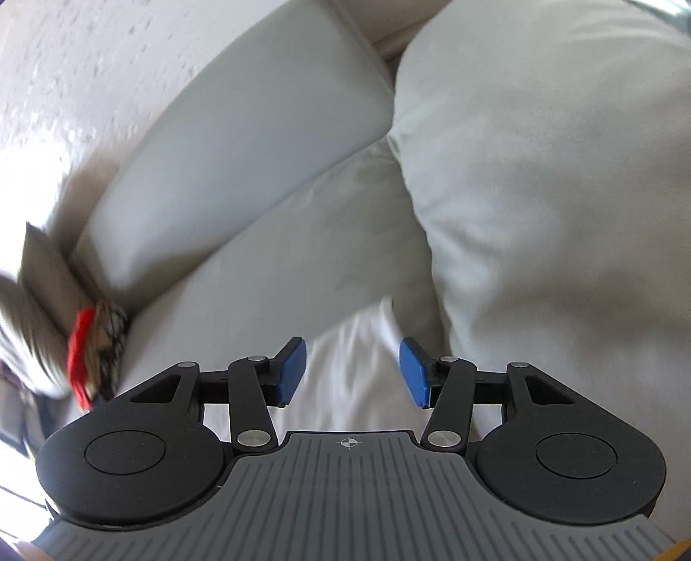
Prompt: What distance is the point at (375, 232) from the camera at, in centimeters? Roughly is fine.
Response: ~26 cm

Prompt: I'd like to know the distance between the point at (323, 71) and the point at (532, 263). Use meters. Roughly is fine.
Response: ~0.33 m

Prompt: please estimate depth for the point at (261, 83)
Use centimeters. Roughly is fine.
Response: ~35 cm

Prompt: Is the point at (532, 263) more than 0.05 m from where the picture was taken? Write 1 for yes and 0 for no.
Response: 1

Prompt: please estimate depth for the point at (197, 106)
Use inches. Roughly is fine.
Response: ~15 in

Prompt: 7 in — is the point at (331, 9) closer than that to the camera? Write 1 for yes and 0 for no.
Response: 0

